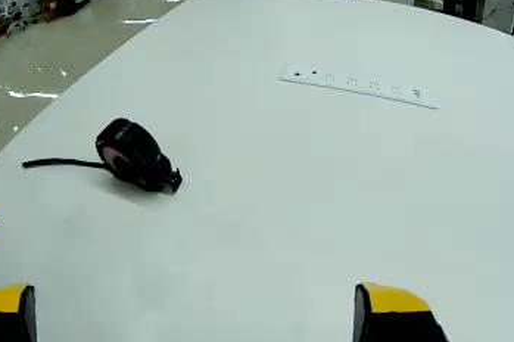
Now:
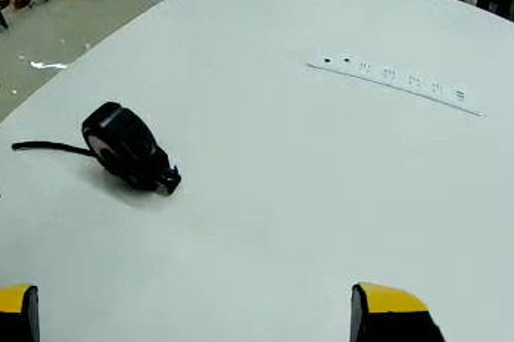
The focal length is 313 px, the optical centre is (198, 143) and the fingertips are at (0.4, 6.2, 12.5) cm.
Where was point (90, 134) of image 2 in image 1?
[104, 146]
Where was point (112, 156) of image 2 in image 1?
[124, 163]
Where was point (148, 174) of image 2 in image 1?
[154, 177]
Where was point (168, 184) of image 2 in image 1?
[172, 185]
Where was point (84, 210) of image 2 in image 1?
[97, 216]
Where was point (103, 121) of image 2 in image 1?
[117, 134]
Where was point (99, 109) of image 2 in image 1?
[110, 125]
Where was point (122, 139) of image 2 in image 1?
[134, 148]
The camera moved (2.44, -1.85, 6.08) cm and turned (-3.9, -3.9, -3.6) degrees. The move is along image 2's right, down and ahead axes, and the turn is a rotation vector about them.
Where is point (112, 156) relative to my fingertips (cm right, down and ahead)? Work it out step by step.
In image 1: (124, 163)
Lens distortion: small
Corrected for the turn = (124, 163) rotated by (3.9, 3.9, 3.6) degrees = (146, 138)
Disparity in x = 146 - 112 = 34 px
Pixels from centre = 146 - 198 = -52 px
Depth = (focal length * move right - pixels from centre * move ahead) / disparity = (313 * 2.44 - (-52) * 6.08) / 34 = (763.72 - (-316.16)) / 34 = 1079.88 / 34 = 31.8 cm
Right of the camera ~ -9.0 cm
Down from the camera ~ 1.4 cm
Offset = (right, down, depth) - fingertips = (-9.0, 1.4, 31.8) - (0.4, 6.2, 12.5) = (-9.4, -4.8, 19.3) cm
If I closed now, would that point be between the fingertips? no
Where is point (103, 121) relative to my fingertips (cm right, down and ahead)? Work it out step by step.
In image 1: (117, 134)
Lens distortion: small
Corrected for the turn = (117, 134) rotated by (3.9, 3.9, 3.6) degrees = (140, 109)
Disparity in x = 140 - 103 = 37 px
Pixels from centre = 140 - 198 = -58 px
Depth = (focal length * move right - pixels from centre * move ahead) / disparity = (313 * 2.44 - (-58) * 6.08) / 37 = (763.72 - (-352.64)) / 37 = 1116.36 / 37 = 30.2 cm
Right of the camera ~ -9.5 cm
Down from the camera ~ -2.2 cm
Offset = (right, down, depth) - fingertips = (-9.5, -2.2, 30.2) - (0.4, 6.2, 12.5) = (-9.9, -8.4, 17.7) cm
If I closed now, would that point be between the fingertips? no
